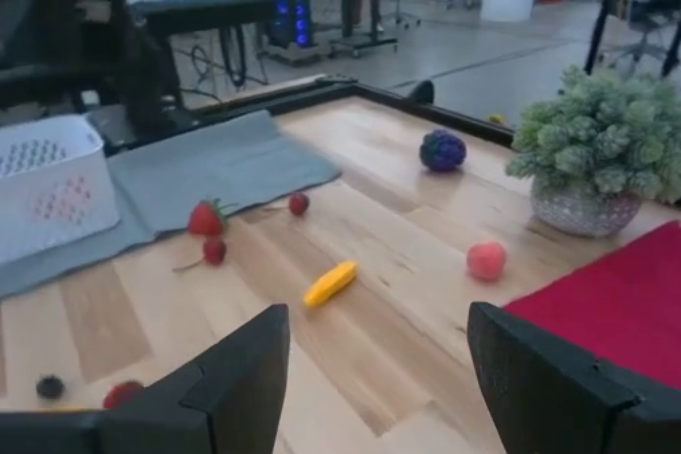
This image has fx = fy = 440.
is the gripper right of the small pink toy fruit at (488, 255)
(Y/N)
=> N.
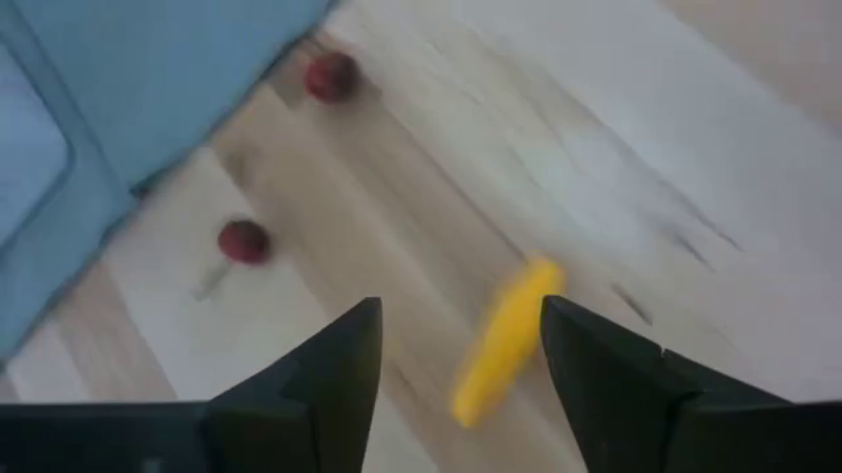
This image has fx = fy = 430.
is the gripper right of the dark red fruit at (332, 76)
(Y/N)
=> Y.
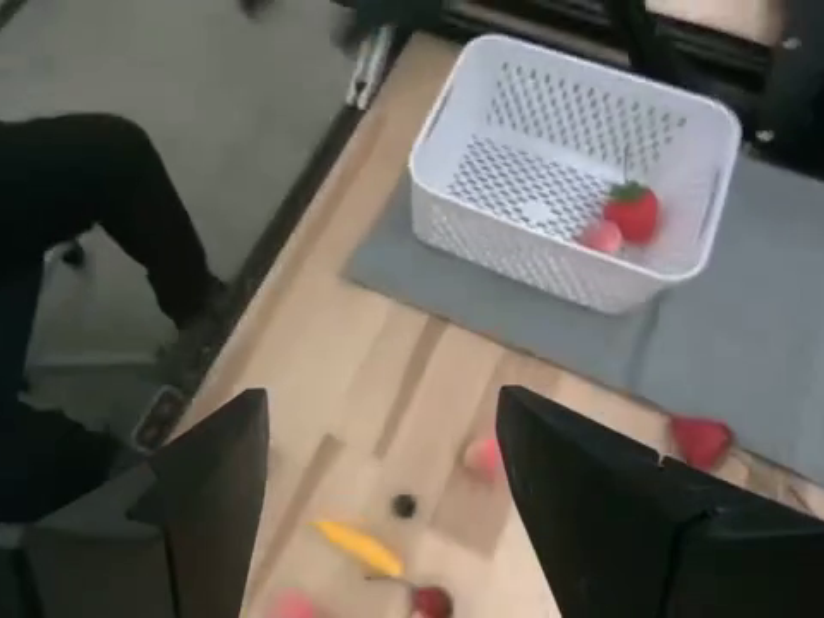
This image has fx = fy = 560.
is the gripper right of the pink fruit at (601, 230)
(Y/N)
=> N.
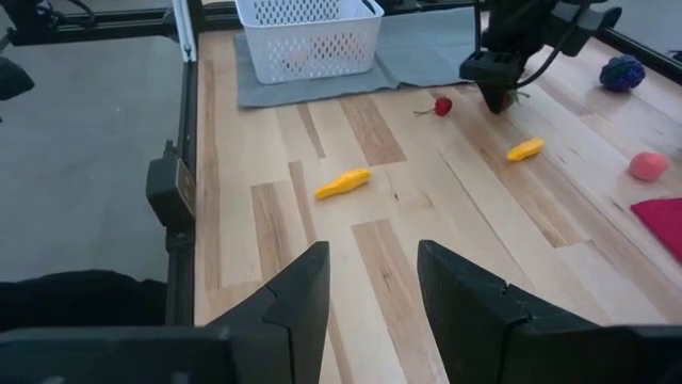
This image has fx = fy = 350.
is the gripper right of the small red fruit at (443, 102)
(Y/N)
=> N.
